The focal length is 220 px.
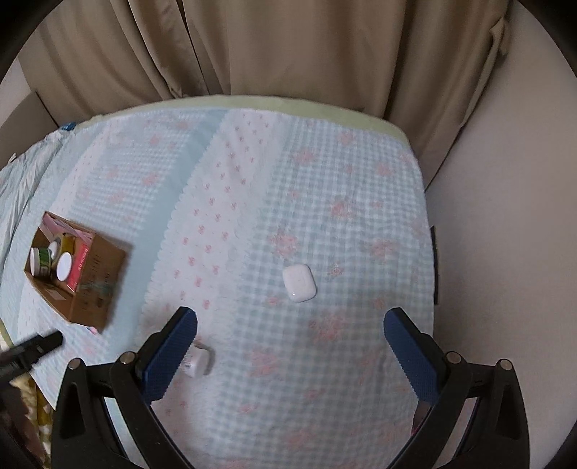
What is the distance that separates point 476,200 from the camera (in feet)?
1.241

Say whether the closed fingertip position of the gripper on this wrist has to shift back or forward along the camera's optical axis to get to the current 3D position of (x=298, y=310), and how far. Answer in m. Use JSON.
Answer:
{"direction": "forward", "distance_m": 0.192}

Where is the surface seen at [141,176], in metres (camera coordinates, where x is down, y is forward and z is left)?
(-0.162, 0.428, 0.356)

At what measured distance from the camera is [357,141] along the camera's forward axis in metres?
0.468

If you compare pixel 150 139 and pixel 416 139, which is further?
pixel 416 139

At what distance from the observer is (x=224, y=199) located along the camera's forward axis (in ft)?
1.303

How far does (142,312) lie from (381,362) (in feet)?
1.332

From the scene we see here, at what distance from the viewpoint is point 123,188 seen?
416 millimetres

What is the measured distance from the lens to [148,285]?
33.1 cm

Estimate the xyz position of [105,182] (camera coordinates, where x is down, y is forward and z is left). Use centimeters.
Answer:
(-16.9, 42.9, 50.1)

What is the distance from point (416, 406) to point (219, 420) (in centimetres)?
31.9

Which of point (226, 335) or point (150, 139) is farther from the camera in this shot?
point (150, 139)

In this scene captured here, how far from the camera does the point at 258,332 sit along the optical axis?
0.308 m

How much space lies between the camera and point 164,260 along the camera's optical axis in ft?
1.149

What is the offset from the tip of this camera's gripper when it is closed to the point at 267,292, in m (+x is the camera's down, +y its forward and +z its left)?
(0.038, 0.204, 0.035)

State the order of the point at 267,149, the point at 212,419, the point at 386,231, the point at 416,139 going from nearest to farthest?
the point at 212,419, the point at 386,231, the point at 267,149, the point at 416,139

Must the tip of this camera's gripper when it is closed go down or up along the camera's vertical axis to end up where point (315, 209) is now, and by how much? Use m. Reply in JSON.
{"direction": "up", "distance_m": 0.097}

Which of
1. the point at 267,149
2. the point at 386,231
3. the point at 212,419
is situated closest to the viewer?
the point at 212,419

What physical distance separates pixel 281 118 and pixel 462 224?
0.534 meters

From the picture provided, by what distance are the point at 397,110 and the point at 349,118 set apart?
0.187 metres

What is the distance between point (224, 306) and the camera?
0.324 meters

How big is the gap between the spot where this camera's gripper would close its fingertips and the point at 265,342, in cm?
20.7

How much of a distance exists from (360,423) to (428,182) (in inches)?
27.71

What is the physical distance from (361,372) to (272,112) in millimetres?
603

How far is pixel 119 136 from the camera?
506mm

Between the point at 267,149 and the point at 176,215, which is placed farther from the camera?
the point at 267,149

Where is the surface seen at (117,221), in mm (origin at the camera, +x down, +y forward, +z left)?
(-50, 381, 382)
